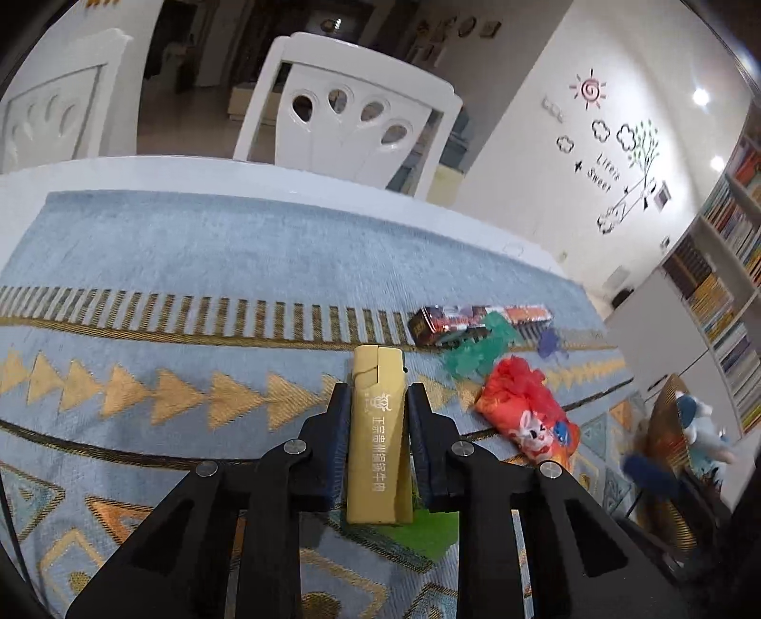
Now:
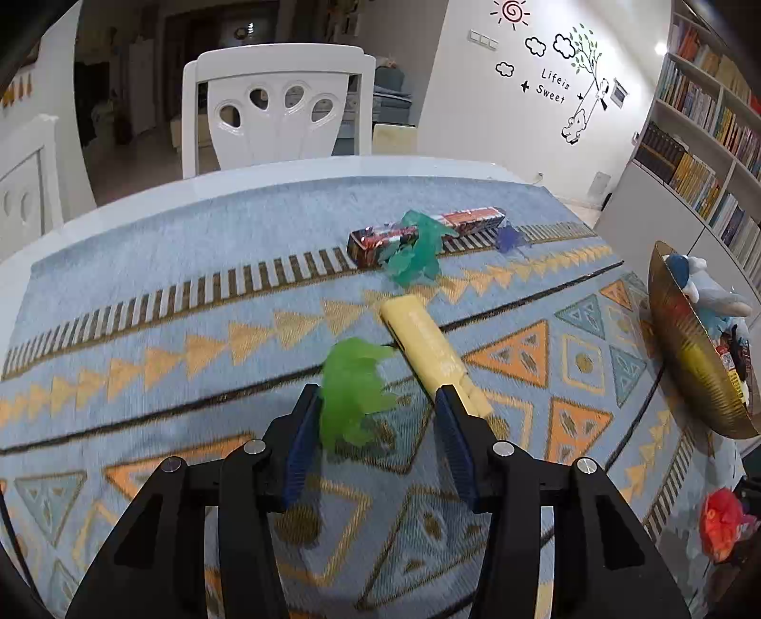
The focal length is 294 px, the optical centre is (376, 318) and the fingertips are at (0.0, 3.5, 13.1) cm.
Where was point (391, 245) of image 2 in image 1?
[456, 332]
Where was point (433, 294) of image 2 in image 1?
[479, 393]
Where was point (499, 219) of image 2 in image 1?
[546, 321]
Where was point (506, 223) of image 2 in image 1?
[550, 325]
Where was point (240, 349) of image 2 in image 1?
[279, 413]
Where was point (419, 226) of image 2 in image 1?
[494, 328]
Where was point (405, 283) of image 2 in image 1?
[459, 376]
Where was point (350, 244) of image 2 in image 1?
[416, 317]
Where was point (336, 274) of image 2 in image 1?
[393, 346]
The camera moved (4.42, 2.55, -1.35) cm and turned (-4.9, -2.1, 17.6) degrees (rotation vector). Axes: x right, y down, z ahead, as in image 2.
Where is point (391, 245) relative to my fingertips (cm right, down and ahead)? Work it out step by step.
In image 1: (456, 332)
Lens distortion: small
Without the rotation = (456, 332) rotated by (4.9, 2.1, -17.6) degrees = (464, 280)
Disparity in x = 464 − 391 = 73 px
Pixels from centre = 464 − 376 = 88 px
Depth = (focal length × move right − pixels from centre × move ahead) ÷ disparity = (294 × 4.42 − 88 × (-1.35)) ÷ 73 = (1299.48 − (-118.8)) ÷ 73 = 1418.28 ÷ 73 = 19.4 cm
Right of the camera = (x − centre x) × depth ÷ focal length = (391 − 376) × 19.4 ÷ 294 = 1.0 cm
Down from the camera = (y − centre y) × depth ÷ focal length = (245 − 318) × 19.4 ÷ 294 = -4.8 cm
Offset = (right, down, depth) − fingertips = (1.0, -4.8, 19.4) − (0.0, 3.5, 13.1) = (1.0, -8.3, 6.3) cm
Between the fingers? no
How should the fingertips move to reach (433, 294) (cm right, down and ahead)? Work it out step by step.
In image 1: (479, 393)
Lens distortion: too large to triangulate
Estimated depth ≈ 18.6 cm
Right of the camera = (x − centre x) × depth ÷ focal length = (433 − 376) × 18.6 ÷ 294 = 3.6 cm
Down from the camera = (y − centre y) × depth ÷ focal length = (294 − 318) × 18.6 ÷ 294 = -1.5 cm
Offset = (right, down, depth) − fingertips = (3.6, -1.5, 18.6) − (0.0, 3.5, 13.1) = (3.6, -5.0, 5.5) cm
Between the fingers? no
